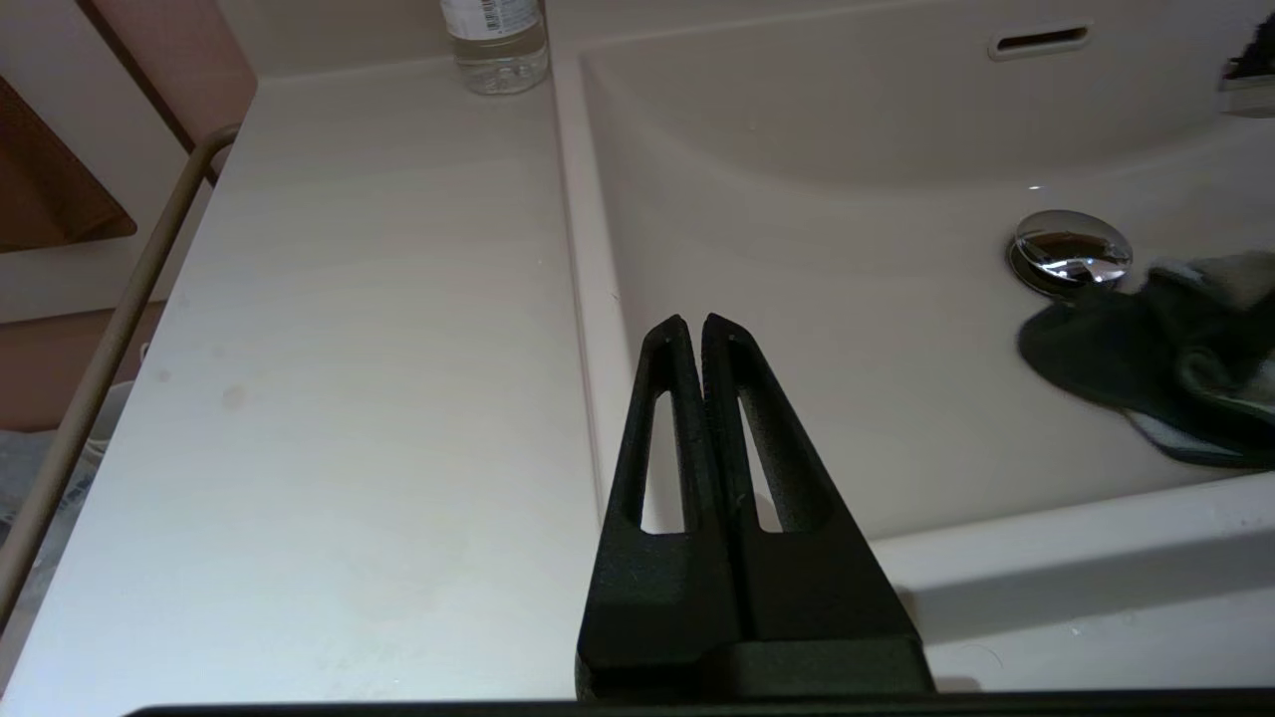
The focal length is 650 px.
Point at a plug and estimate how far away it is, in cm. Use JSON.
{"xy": [1072, 249], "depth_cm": 40.6}
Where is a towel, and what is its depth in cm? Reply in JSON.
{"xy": [1156, 358], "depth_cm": 34.0}
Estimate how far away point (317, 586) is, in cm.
24.9
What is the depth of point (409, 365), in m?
0.311
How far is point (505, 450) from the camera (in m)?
0.280
